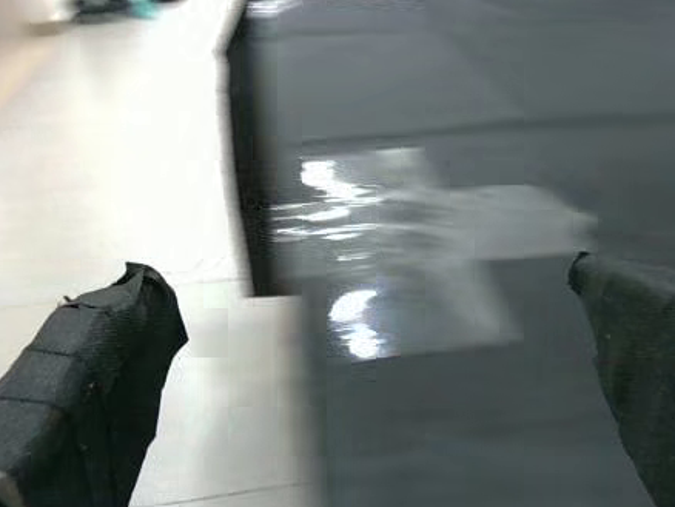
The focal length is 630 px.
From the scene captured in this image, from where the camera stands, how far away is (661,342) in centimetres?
8.1

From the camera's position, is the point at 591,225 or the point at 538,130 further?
the point at 538,130

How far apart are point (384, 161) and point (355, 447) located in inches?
7.27

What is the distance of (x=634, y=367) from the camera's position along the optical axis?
0.088m

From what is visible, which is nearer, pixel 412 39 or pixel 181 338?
pixel 181 338

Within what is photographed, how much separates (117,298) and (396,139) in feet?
0.944

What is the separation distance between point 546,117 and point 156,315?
0.333m

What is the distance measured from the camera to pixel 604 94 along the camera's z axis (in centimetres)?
40.4

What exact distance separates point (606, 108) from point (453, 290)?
21.1 cm

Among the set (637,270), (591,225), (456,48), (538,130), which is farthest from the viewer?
(456,48)

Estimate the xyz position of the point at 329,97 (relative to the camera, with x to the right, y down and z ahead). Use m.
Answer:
(-0.005, -0.101, 0.413)

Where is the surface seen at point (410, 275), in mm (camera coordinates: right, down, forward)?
(29, 9, 253)

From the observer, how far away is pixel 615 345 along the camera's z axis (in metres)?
0.093

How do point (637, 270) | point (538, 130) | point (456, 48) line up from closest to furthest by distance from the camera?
1. point (637, 270)
2. point (538, 130)
3. point (456, 48)

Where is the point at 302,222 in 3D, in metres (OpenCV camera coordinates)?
(-0.015, -0.014, 0.288)

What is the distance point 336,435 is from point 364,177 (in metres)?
0.160

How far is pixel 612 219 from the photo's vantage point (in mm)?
282

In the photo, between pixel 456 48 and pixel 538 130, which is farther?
pixel 456 48

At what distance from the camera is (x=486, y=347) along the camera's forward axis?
0.218 meters

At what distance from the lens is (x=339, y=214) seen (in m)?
0.291

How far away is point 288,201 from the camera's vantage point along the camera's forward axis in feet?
1.003

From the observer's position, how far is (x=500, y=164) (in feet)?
1.079

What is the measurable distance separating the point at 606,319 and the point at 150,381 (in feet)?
0.221
